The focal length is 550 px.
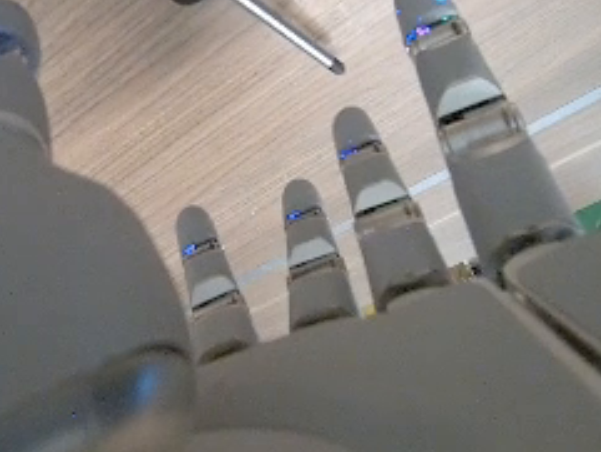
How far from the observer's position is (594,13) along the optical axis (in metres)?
0.335

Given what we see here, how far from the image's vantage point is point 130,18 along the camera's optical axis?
0.691ft

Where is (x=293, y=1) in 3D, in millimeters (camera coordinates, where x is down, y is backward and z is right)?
(-90, -237, -5)

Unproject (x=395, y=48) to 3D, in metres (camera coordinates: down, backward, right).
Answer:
(-0.085, -0.293, 0.046)

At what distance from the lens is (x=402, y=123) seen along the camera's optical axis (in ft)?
1.206

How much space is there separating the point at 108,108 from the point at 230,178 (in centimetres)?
11.2

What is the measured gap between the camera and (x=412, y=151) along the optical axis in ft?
1.330

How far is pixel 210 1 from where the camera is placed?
0.219 m

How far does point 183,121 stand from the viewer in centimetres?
28.2

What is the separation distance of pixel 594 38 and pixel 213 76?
0.775 feet

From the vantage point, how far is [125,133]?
10.68 inches

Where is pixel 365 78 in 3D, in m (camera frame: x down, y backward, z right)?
(-0.075, -0.308, 0.033)

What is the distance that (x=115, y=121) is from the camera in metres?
0.261

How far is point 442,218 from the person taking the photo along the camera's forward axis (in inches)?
21.89
